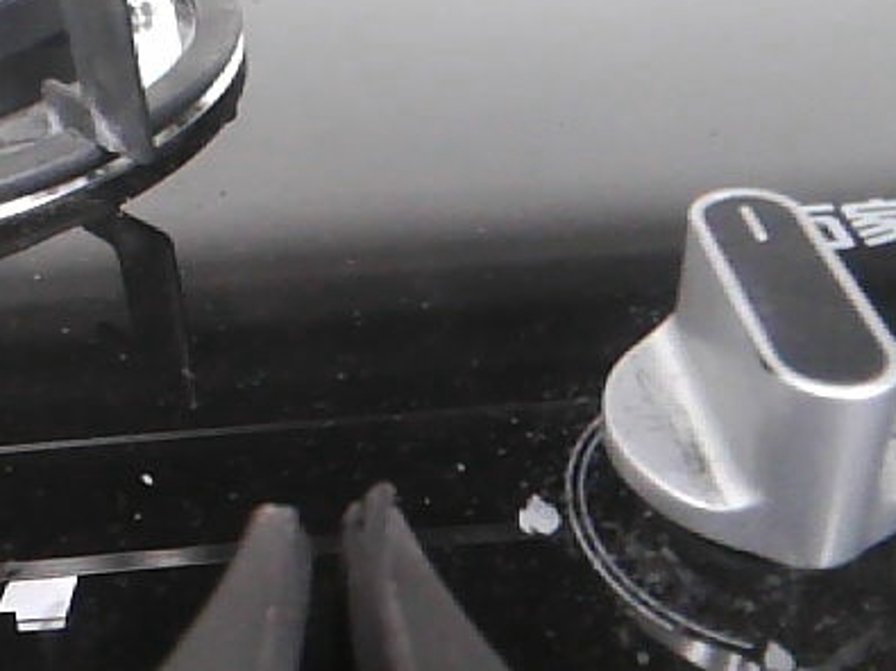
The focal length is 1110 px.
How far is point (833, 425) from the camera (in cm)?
13.0
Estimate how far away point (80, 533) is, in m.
0.178
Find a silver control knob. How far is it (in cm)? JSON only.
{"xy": [772, 391], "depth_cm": 13.3}
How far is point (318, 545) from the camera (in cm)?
16.7
